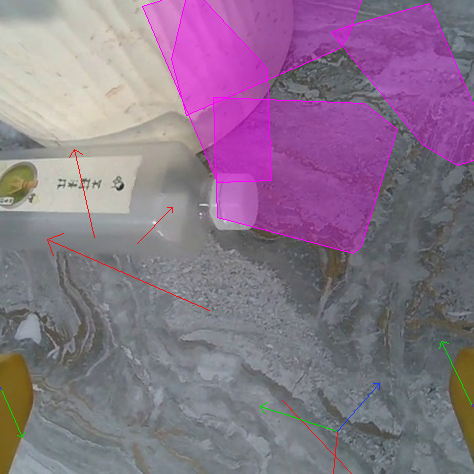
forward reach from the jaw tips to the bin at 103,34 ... 0.128 meters.
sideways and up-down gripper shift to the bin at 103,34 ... Left by 0.057 meters, then up by 0.062 meters.
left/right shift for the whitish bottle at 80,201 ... Left by 0.083 meters.
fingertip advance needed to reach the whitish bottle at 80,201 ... 0.139 meters.
